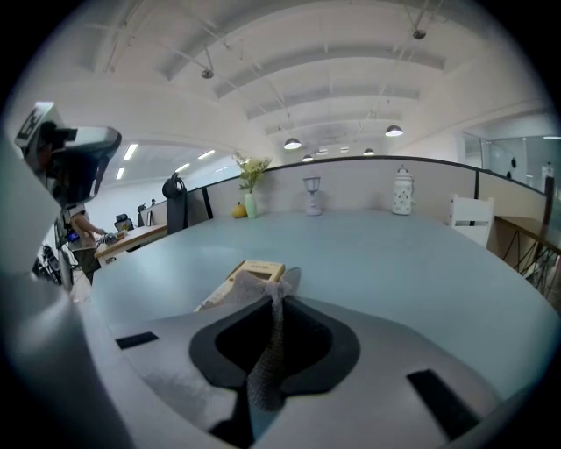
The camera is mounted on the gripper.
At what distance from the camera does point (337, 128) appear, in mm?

4272 mm, roughly.

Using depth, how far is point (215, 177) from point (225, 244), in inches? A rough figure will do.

Straight line: 235 in.

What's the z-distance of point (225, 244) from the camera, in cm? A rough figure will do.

38 cm from the camera.

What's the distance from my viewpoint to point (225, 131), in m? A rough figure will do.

I'd estimate 2.96 m.

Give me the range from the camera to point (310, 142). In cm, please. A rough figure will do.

Approximately 521 cm.

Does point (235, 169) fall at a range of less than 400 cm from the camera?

no

